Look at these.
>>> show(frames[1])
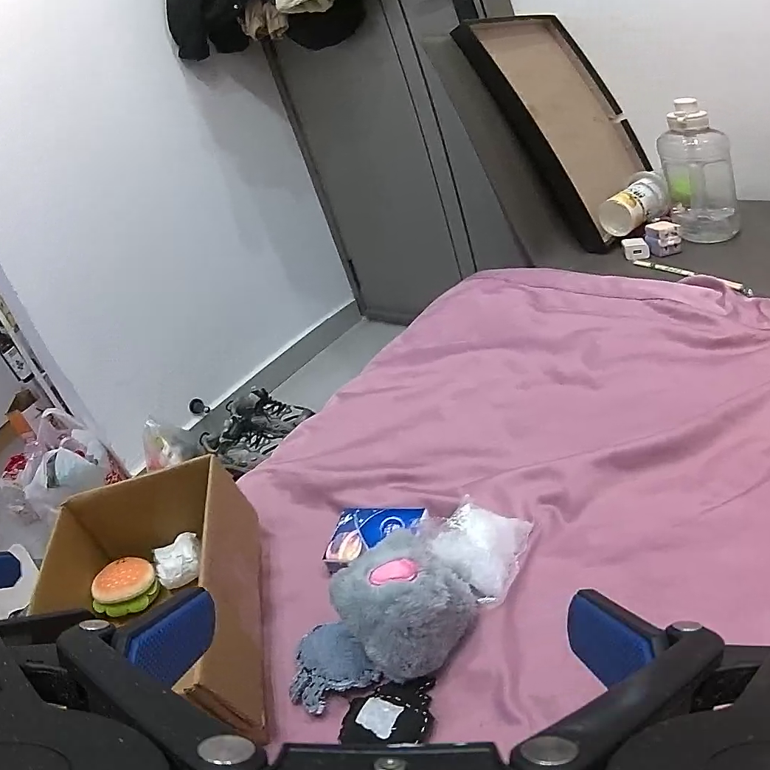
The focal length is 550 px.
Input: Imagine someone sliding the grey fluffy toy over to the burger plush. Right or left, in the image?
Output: Left.
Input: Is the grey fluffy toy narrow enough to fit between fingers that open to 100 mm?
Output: Yes.
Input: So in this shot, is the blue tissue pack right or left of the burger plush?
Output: Right.
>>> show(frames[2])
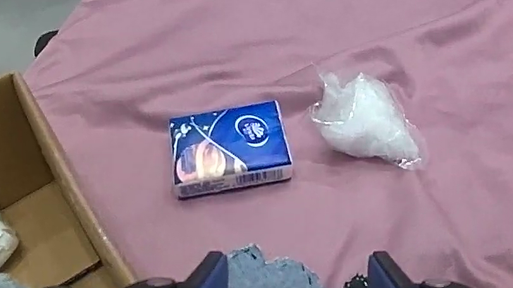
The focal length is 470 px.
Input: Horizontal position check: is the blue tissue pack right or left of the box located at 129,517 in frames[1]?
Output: Right.
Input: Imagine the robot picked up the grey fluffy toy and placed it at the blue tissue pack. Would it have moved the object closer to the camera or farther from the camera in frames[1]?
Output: Farther.
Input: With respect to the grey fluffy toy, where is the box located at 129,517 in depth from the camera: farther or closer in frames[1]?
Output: Farther.
